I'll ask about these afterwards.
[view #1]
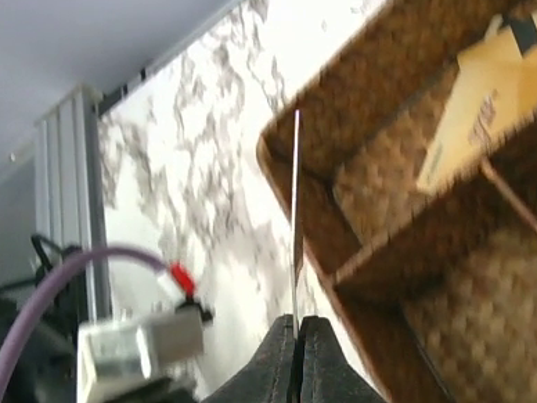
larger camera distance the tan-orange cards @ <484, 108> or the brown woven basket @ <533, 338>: the tan-orange cards
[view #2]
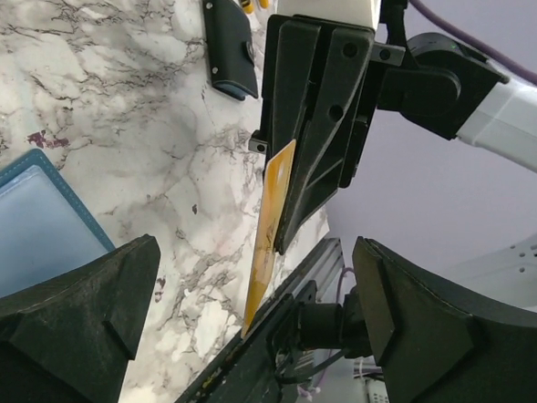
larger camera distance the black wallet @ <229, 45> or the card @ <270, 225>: the black wallet
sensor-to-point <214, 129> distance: 15.2 inches
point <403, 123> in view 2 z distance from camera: 27.4 inches
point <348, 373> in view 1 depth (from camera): 3.8 inches
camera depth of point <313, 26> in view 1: 17.3 inches
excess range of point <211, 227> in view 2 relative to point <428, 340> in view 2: 10.9 inches
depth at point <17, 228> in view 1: 25.7 inches
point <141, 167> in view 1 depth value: 21.0 inches
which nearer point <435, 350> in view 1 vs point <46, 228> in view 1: point <435, 350> in view 1
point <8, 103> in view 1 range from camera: 25.9 inches
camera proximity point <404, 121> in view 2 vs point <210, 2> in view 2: point <210, 2> in view 2
